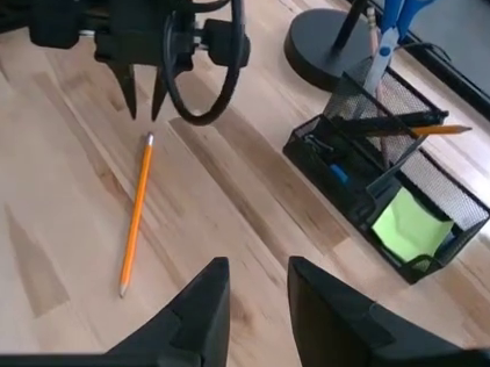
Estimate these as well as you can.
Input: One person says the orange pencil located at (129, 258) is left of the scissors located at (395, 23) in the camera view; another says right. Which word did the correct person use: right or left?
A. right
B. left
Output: B. left
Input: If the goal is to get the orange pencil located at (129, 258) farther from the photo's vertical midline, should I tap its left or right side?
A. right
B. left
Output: A. right
